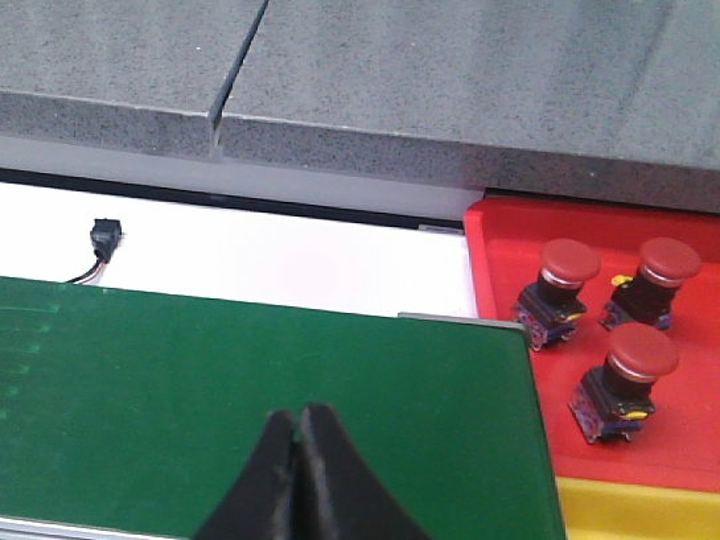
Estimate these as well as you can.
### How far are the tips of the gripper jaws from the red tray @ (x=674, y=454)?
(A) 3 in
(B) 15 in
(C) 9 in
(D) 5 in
(B) 15 in

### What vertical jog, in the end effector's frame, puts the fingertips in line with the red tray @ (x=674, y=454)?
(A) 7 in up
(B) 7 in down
(B) 7 in down

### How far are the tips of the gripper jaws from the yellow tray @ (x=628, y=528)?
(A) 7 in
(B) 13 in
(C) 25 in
(B) 13 in

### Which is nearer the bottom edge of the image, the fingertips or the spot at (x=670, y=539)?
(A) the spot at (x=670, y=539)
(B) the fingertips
(A) the spot at (x=670, y=539)

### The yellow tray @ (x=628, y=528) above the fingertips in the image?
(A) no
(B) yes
(A) no

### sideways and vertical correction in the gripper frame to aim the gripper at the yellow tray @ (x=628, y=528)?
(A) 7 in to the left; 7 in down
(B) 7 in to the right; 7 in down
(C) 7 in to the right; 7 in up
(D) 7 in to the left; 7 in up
(B) 7 in to the right; 7 in down

